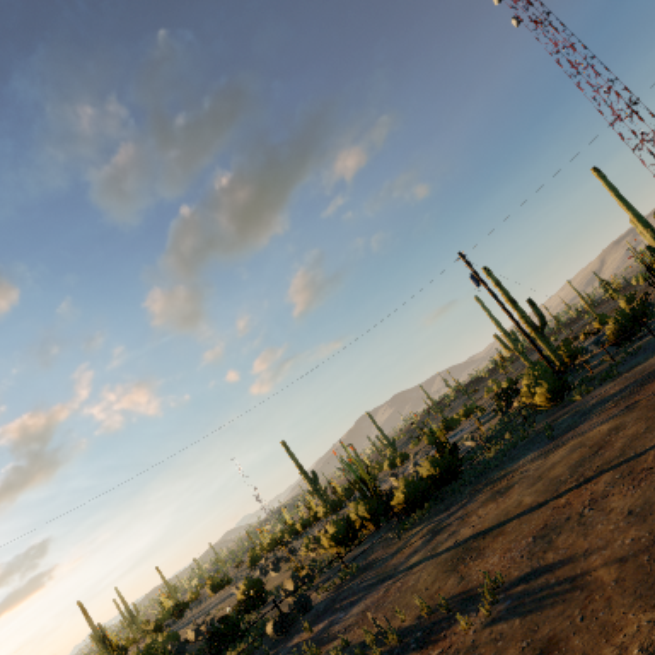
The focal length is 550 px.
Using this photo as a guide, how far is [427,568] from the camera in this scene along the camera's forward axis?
12788mm

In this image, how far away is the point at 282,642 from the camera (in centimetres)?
1631

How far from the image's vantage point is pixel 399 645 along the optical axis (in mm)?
9275

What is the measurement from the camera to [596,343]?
120 feet

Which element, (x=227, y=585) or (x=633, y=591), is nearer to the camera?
(x=633, y=591)

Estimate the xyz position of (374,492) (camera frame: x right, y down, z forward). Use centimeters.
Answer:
(313, 1062, 3405)

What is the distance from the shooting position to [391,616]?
1125 centimetres

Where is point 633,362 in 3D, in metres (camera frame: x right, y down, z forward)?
(12.49, 1.50, 21.25)

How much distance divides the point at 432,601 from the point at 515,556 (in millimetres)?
2109

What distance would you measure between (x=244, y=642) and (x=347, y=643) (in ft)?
29.0

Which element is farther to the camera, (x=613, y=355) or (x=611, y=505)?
(x=613, y=355)

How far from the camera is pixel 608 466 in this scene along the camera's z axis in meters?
10.6

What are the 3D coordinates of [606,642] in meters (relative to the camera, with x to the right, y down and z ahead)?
(2.90, 3.28, 5.29)

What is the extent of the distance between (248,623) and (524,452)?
1185 centimetres

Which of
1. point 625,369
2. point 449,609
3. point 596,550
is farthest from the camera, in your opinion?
point 625,369

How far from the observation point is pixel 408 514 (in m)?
20.5

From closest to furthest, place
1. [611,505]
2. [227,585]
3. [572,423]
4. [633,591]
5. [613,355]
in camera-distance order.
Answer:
1. [633,591]
2. [611,505]
3. [572,423]
4. [613,355]
5. [227,585]

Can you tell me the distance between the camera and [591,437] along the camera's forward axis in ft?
46.3

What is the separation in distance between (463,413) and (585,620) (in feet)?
230

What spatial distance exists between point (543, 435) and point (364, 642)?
11.4m

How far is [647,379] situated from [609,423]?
11.3ft

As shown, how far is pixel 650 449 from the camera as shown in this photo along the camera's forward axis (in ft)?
32.0

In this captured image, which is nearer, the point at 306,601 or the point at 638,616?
the point at 638,616
